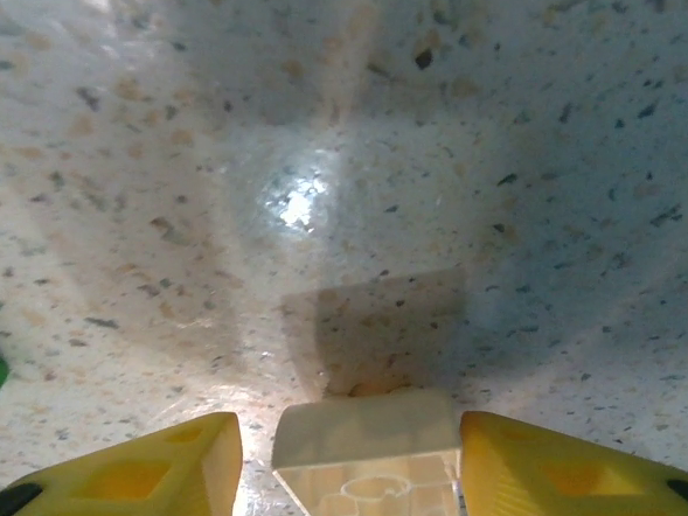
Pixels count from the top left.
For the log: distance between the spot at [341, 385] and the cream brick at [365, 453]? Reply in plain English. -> Roughly 2.7 cm.
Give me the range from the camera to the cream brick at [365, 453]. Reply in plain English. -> Around 7.6 cm.
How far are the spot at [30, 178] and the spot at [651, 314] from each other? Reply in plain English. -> Around 10.9 cm.
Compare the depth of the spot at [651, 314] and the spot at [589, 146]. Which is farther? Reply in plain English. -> The spot at [651, 314] is further away.
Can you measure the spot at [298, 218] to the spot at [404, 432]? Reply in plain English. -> About 4.1 cm, straight-line.
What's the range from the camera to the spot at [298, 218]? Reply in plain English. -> Somewhere near 6.9 cm.
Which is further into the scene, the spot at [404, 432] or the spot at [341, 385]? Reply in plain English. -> the spot at [341, 385]
